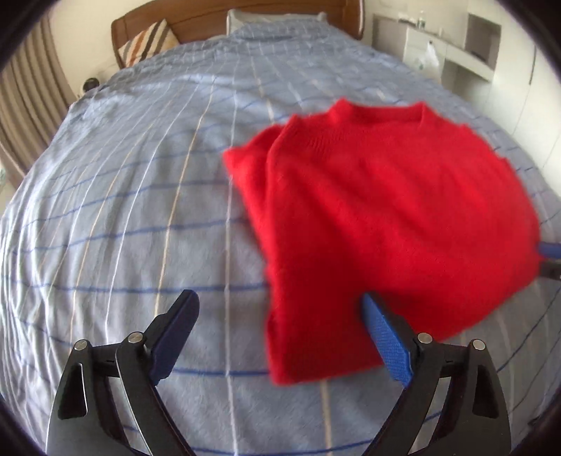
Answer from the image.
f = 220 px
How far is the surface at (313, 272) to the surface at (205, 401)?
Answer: 4 in.
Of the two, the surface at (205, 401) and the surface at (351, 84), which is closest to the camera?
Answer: The surface at (205, 401).
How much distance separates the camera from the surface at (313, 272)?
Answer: 4 in.
